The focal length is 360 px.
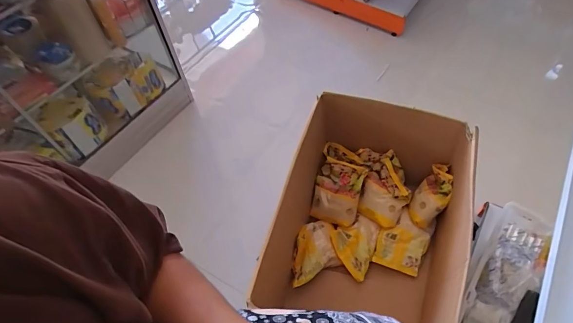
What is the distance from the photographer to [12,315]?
20.0 cm

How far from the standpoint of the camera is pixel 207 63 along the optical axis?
267.3 cm

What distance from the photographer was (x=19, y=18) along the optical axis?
1256 mm

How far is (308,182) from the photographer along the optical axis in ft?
3.68

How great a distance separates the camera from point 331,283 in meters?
1.03

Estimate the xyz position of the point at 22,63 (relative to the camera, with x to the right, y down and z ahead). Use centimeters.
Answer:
(-79.2, -29.1, 126.2)

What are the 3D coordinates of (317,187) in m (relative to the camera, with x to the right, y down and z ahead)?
(0.103, 0.084, 1.122)

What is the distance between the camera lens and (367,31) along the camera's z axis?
1.86 m

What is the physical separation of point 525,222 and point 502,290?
21.3 centimetres

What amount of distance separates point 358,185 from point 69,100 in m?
1.00

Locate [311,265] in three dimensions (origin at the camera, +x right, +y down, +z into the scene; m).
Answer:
(0.077, 0.301, 1.024)

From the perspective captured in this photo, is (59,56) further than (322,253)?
Yes

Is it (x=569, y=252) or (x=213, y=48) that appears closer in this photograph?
(x=569, y=252)

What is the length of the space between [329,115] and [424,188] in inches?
13.94

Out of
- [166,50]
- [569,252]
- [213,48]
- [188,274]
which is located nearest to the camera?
[188,274]

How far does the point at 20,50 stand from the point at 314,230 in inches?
40.91

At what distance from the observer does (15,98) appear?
1.20 metres

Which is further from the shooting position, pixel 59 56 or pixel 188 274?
pixel 59 56

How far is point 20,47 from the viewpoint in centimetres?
124.0

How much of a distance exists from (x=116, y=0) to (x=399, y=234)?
1.18m

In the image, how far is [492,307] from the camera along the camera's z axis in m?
0.79

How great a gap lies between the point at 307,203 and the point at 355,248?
0.20 meters

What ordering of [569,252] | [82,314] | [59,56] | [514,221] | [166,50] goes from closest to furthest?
[82,314] < [569,252] < [514,221] < [59,56] < [166,50]
